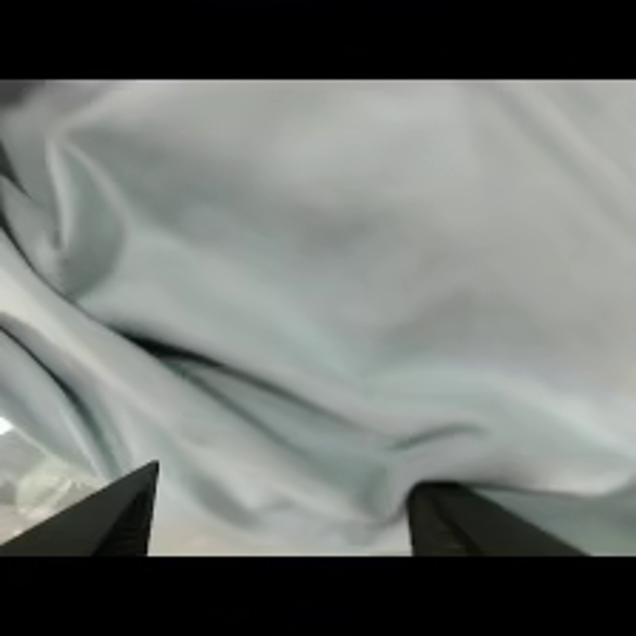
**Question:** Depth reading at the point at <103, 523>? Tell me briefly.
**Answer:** The depth of the point at <103, 523> is 5.9in.

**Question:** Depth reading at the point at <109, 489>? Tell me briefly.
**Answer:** The depth of the point at <109, 489> is 6.6in.

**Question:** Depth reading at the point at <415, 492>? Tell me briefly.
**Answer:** The depth of the point at <415, 492> is 7.2in.

